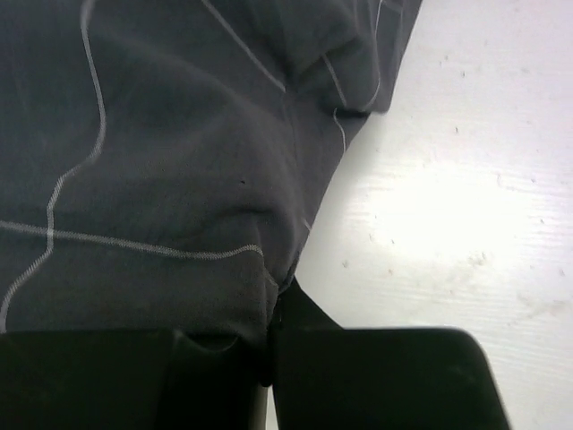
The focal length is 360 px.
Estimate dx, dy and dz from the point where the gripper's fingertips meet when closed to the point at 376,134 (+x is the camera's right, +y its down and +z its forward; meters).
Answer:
(0.071, -0.081, 0.115)

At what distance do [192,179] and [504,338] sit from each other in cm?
23.5

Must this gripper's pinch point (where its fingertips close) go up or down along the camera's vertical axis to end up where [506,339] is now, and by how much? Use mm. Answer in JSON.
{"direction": "down", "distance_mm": 61}

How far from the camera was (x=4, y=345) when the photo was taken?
3.3 centimetres

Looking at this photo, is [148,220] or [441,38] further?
[441,38]

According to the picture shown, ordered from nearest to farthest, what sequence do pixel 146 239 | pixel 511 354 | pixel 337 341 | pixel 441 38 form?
pixel 337 341 < pixel 146 239 < pixel 511 354 < pixel 441 38

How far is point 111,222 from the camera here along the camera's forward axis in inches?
3.63

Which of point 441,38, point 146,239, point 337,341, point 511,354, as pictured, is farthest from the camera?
point 441,38

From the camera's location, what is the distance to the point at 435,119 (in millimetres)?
258

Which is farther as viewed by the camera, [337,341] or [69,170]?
[69,170]

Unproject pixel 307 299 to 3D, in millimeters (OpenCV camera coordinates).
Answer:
(5, 22, 96)

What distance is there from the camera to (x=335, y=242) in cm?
25.9

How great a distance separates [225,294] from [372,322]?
0.604ft

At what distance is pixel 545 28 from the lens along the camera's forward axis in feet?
0.830

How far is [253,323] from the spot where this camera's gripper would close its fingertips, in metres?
0.070

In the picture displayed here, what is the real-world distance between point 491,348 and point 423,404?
249mm

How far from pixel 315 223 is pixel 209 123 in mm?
166

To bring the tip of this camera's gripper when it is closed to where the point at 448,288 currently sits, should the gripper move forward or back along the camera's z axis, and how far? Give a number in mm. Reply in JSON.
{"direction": "forward", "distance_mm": 93}

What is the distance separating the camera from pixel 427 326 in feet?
0.788

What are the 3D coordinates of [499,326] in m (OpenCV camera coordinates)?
(0.141, 0.073, 0.234)

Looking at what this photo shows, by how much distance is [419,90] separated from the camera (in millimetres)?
263

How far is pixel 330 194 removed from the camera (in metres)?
0.265

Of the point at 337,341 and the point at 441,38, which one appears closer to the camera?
the point at 337,341

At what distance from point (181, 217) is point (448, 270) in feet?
0.680

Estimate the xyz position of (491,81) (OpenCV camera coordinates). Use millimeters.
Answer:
(147, -99, 255)

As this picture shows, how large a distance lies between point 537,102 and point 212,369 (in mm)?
292

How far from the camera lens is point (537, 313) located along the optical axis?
231 mm
